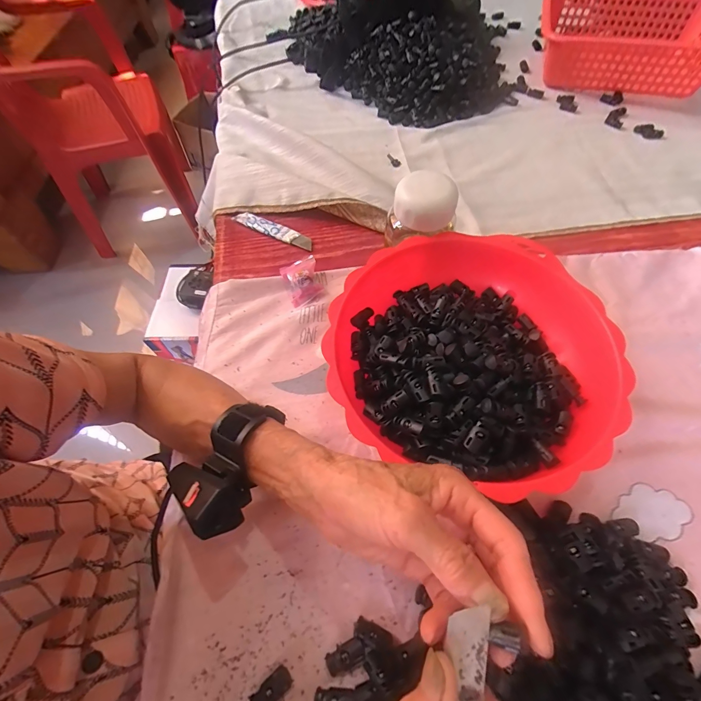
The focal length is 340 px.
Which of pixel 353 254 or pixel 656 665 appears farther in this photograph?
pixel 353 254

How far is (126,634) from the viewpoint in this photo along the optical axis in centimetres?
28.2

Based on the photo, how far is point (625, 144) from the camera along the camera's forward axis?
54.1 centimetres

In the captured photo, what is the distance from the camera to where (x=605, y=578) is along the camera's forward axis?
252 mm

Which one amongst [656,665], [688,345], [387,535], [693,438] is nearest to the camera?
[387,535]

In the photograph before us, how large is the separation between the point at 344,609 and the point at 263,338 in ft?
0.833

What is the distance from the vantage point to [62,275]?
1.028 meters

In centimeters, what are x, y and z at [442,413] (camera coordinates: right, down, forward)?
(7.0, 4.8, 26.3)

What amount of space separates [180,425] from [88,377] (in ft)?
0.241

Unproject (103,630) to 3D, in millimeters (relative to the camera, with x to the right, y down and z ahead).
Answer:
(-199, 226, 277)

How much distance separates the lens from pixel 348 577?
26.8cm

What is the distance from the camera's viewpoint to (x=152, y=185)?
1.205m

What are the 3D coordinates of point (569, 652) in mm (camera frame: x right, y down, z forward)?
(136, 188, 213)

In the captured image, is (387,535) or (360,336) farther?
(360,336)

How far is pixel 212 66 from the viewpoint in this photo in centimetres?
119.6

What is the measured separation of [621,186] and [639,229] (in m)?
0.088

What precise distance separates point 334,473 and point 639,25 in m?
0.977

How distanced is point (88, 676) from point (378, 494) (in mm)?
284

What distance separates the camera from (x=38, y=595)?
22.3 centimetres

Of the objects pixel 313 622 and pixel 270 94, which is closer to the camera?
pixel 313 622

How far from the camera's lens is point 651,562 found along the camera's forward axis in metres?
0.264

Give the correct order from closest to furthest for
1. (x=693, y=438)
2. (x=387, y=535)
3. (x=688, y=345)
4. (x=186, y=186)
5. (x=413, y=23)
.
(x=387, y=535), (x=693, y=438), (x=688, y=345), (x=413, y=23), (x=186, y=186)

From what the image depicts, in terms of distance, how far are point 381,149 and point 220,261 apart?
0.302 metres
